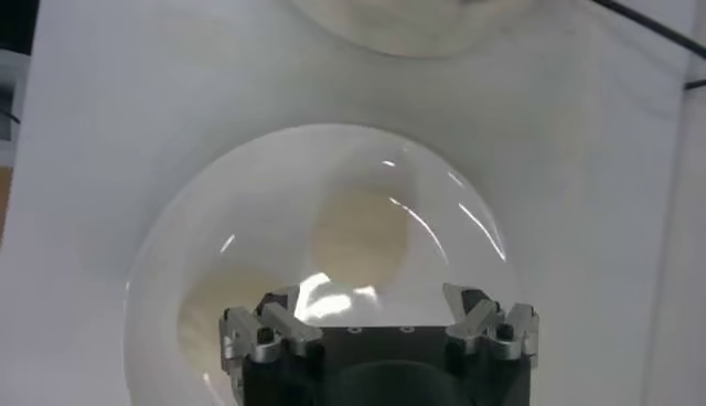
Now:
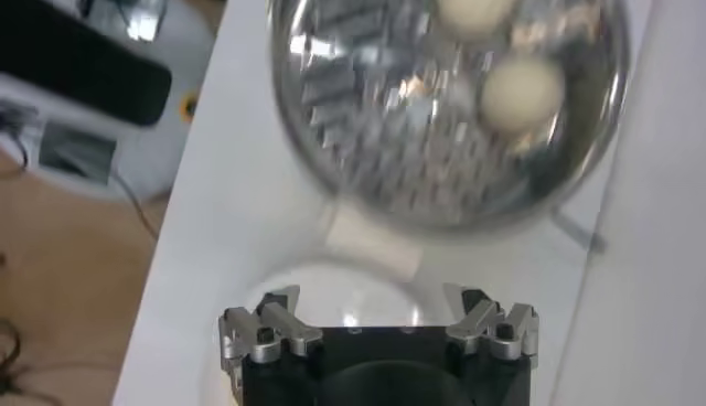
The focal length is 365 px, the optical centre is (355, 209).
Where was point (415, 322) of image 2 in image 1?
[468, 212]
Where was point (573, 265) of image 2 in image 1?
[665, 120]
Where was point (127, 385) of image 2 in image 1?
out of view
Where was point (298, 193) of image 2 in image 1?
[260, 27]
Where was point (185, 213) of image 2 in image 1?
[68, 67]
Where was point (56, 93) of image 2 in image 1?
out of view
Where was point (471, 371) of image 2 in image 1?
on the gripper
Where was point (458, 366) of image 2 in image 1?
on the gripper
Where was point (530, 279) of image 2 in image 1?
[611, 144]
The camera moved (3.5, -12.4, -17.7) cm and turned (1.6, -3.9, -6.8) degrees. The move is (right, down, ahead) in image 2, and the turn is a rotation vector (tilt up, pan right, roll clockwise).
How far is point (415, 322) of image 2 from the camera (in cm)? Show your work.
Same point in image 1: (468, 212)
Lens distortion: small
With the camera's turn undone = (468, 212) rotated by (-1.6, 3.9, 6.8) degrees = (494, 238)
Shift in y = 238 - 322 = -84 px
Pixels from centre = 238 - 209 = 29 px
Depth = (focal length · move down - pixels from centre · move ahead) / shift = (365 · (-12.4) - 29 · (-17.7)) / (-84) = (-4526 - (-513.3)) / (-84) = -4012.7 / (-84) = 47.8 cm
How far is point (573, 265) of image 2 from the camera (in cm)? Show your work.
Same point in image 1: (665, 120)
Lens distortion: small
With the camera's turn undone = (665, 120) rotated by (-1.6, 3.9, 6.8) degrees = (717, 166)
Shift in x = 717 - 573 = 144 px
Pixels from centre = 717 - 355 = 362 px
Depth = (focal length · move right - pixels from centre · move ahead) / shift = (365 · 3.5 - 362 · (-17.7)) / 144 = (1277.5 - (-6407.4)) / 144 = 7684.9 / 144 = 53.4 cm
